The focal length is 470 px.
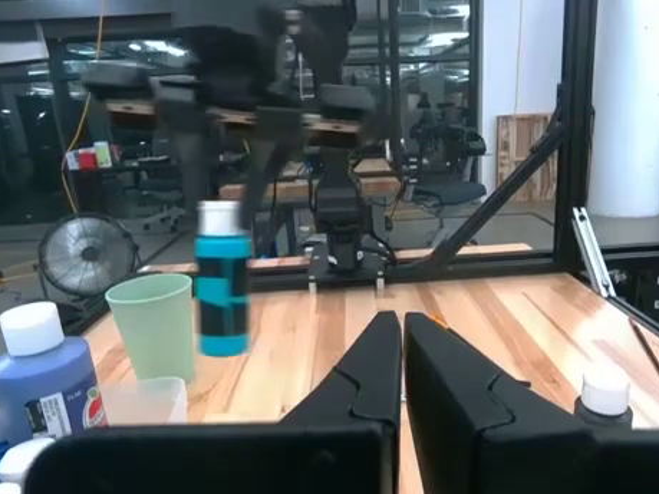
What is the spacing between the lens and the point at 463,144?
78.59 inches

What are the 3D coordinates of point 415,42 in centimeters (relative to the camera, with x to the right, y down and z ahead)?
(73.4, -173.2, 389.6)

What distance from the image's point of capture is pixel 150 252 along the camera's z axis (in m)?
3.613

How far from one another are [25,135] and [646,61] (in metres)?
5.106

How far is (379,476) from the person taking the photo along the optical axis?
3.6 cm

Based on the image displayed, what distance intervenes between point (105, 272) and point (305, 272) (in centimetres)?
265.1

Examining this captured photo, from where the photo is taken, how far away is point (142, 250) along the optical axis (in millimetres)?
3644

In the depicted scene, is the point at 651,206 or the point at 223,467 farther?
the point at 651,206

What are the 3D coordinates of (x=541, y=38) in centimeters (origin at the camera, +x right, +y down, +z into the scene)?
(172.7, -169.9, 363.8)

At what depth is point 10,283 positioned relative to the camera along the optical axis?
3.665 meters

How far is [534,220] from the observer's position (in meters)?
3.449

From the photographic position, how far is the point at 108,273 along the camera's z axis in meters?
3.056

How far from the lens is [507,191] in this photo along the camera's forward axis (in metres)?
0.697

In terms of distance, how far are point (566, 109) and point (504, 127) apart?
3472mm

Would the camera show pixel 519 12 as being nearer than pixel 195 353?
No

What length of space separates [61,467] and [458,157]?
2.146 meters

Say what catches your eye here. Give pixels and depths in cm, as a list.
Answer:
- bottle [224, 282]: 29.9 cm
